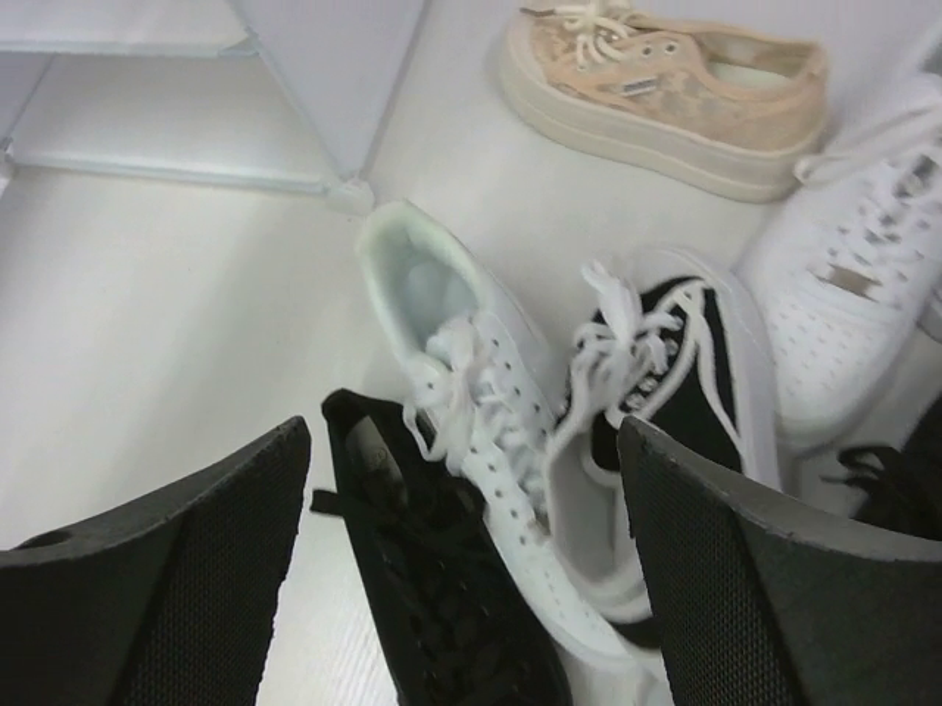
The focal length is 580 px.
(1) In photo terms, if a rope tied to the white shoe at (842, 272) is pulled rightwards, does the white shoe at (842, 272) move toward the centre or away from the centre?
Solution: away from the centre
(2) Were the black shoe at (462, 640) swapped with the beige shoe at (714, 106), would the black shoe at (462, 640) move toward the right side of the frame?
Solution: yes
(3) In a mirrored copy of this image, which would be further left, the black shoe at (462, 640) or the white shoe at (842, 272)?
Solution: the white shoe
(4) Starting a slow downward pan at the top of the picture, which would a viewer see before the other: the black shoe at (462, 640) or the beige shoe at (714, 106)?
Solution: the beige shoe
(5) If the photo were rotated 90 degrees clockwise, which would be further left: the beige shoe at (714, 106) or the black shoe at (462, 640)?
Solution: the black shoe
